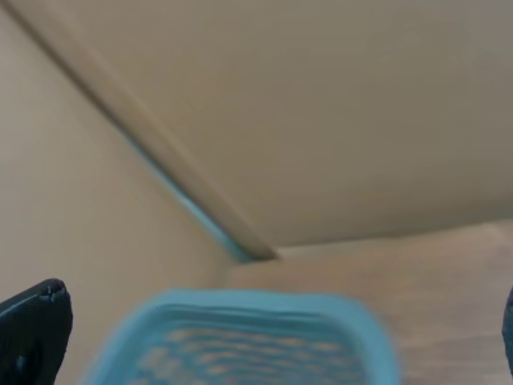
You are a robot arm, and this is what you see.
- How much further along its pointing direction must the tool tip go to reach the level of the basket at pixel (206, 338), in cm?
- Roughly 21.2 cm.
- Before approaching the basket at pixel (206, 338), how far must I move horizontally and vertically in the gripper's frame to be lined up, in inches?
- It's 2.8 in to the left and 10.4 in down in the gripper's frame.
